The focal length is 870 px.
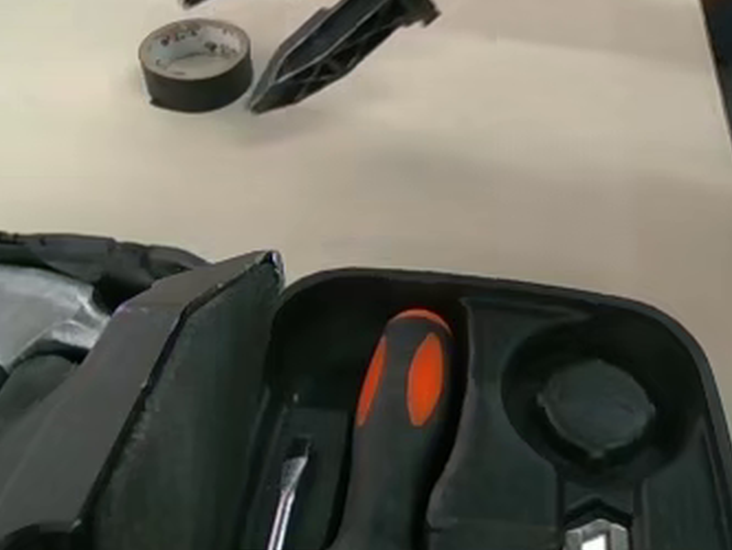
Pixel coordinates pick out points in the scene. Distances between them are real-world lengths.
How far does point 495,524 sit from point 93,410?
17.5 cm

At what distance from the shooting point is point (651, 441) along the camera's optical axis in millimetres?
249

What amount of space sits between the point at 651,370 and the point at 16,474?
22.9cm

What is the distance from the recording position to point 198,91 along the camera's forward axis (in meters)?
0.39

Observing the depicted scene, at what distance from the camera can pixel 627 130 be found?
15.08 inches

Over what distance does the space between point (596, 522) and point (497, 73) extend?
0.24 m

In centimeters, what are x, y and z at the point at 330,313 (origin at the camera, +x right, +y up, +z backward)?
(-1.0, -1.2, -28.4)

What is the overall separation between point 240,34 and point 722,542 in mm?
308

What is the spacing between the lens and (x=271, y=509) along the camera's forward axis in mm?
242

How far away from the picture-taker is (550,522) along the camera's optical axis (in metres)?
0.23

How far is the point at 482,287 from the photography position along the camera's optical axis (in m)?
0.28

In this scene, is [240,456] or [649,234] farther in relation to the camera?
[649,234]

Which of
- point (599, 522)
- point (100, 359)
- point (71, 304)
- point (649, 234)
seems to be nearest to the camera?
point (100, 359)

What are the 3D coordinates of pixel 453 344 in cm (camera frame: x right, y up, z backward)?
(2.8, -2.2, -27.2)

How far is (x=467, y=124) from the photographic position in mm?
383

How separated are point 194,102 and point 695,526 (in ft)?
0.90

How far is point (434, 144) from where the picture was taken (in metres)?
0.37

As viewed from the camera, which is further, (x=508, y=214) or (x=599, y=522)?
(x=508, y=214)

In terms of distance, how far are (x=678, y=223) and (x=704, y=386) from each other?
0.357 ft

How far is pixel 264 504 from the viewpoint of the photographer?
0.24 metres

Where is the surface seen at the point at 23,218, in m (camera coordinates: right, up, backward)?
(-0.127, 0.021, -0.349)

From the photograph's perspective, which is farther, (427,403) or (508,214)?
(508,214)

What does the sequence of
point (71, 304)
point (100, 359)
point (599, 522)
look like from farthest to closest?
point (71, 304) > point (599, 522) > point (100, 359)
